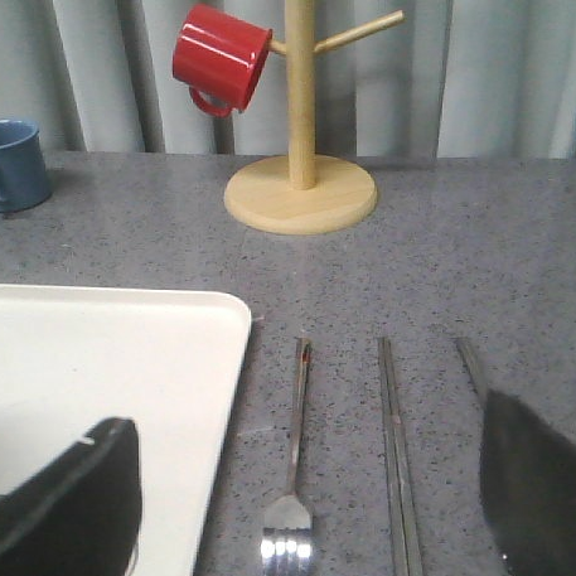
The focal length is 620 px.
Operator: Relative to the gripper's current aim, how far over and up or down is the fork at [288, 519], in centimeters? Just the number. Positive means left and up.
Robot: 1.2, -15.1
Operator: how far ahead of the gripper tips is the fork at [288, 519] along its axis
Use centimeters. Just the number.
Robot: 15.7
